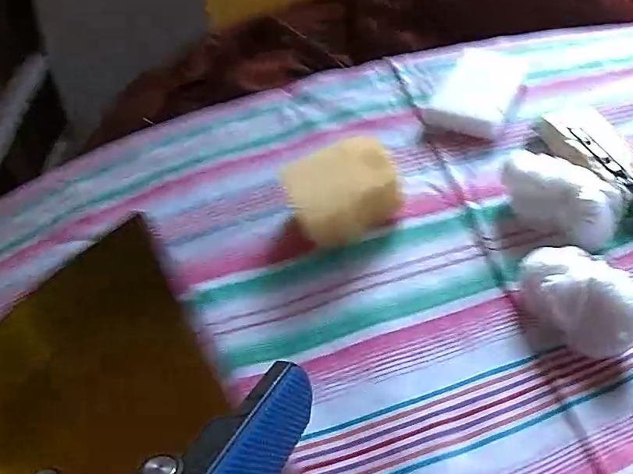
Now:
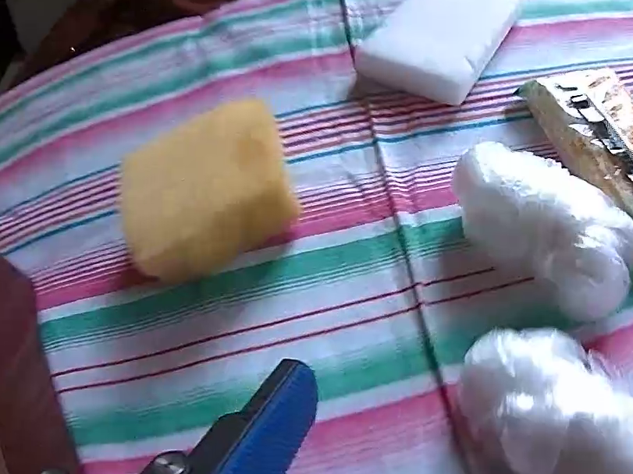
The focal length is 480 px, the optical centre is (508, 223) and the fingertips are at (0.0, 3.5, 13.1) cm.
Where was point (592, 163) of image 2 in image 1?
[586, 164]
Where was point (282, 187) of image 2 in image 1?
[395, 184]
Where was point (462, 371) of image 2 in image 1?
[519, 278]
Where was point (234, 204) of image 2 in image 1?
[368, 191]
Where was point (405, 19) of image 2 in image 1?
[451, 85]
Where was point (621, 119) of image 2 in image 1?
[603, 137]
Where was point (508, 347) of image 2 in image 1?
[546, 255]
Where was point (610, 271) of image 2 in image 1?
[602, 212]
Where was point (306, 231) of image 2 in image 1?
[407, 216]
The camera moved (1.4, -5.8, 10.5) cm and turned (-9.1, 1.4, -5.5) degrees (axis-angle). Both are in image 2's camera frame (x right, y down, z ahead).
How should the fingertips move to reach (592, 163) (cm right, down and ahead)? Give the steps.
Match in image 1: (586, 164)
Lens distortion: small
With the camera's turn undone = (586, 164) rotated by (9.1, -1.4, 5.5) degrees = (585, 92)
Shift in y = 92 - 163 = -71 px
Pixels from centre = 92 - 223 = -131 px
Depth = (focal length * move down - pixels from centre * move ahead) / shift = (480 * (-5.8) - (-131) * 10.5) / (-71) = (-2784 - (-1375.5)) / (-71) = -1408.5 / (-71) = 19.8 cm
Right of the camera = (x - centre x) * depth / focal length = (592 - 508) * 19.8 / 480 = 3.5 cm
Down from the camera = (y - centre y) * depth / focal length = (163 - 223) * 19.8 / 480 = -2.5 cm
Offset = (right, down, depth) - fingertips = (3.5, -2.5, 19.8) - (0.0, 3.5, 13.1) = (3.5, -6.0, 6.7) cm
Between the fingers? no
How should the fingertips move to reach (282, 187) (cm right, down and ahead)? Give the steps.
Match in image 1: (395, 184)
Lens distortion: too large to triangulate
Estimated depth ≈ 15.0 cm
Right of the camera ≈ -7.7 cm
Down from the camera ≈ -1.2 cm
Offset = (right, down, depth) - fingertips = (-7.7, -1.2, 15.0) - (0.0, 3.5, 13.1) = (-7.7, -4.7, 1.9) cm
Between the fingers? no
